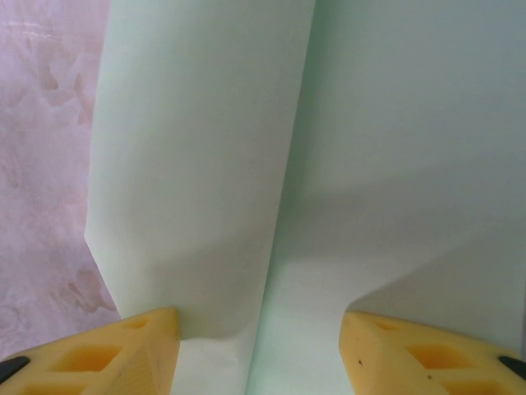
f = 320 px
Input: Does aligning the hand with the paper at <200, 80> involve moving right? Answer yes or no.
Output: No.
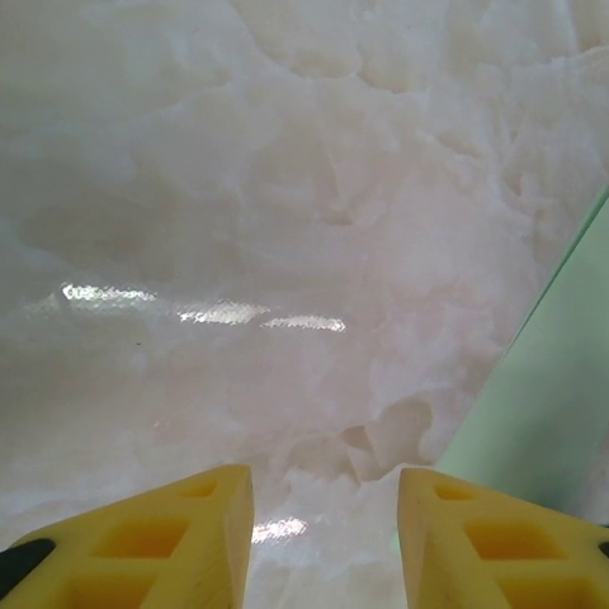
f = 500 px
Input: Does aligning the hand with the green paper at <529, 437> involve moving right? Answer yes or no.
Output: Yes.
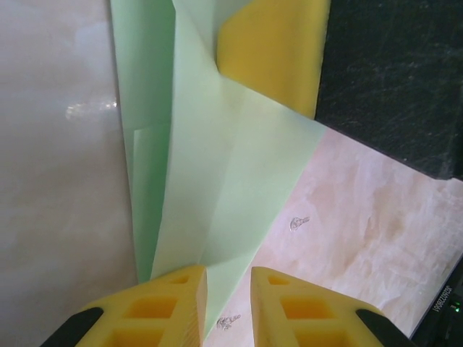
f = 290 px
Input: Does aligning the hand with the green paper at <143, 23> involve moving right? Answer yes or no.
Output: No.
